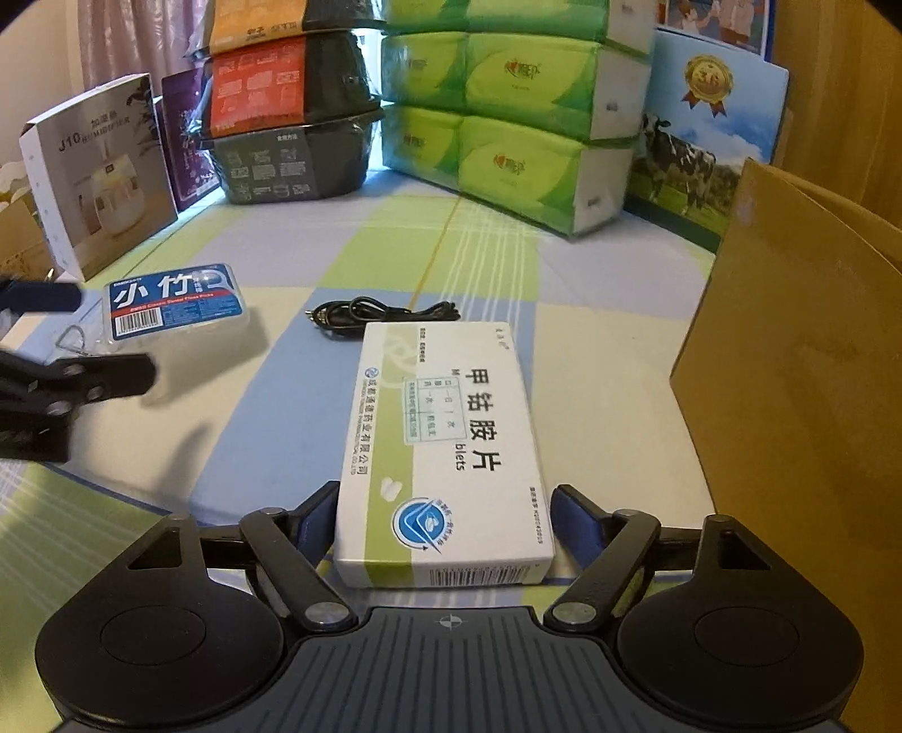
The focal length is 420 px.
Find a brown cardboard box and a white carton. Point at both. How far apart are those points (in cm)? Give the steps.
Brown cardboard box: pixel (787, 375), depth ≈ 11.2 cm
White carton: pixel (440, 497), depth ≈ 12.6 cm
Difference in the image plane ≈ 12.5 cm
Depth difference = 12.6 - 11.2 = 1.4 cm
Distance = √(difference in the image plane² + depth difference²) = √(12.5² + 1.4²) = 12.6 cm
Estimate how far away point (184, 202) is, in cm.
38.7
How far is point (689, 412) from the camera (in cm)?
18.9
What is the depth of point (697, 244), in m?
0.341
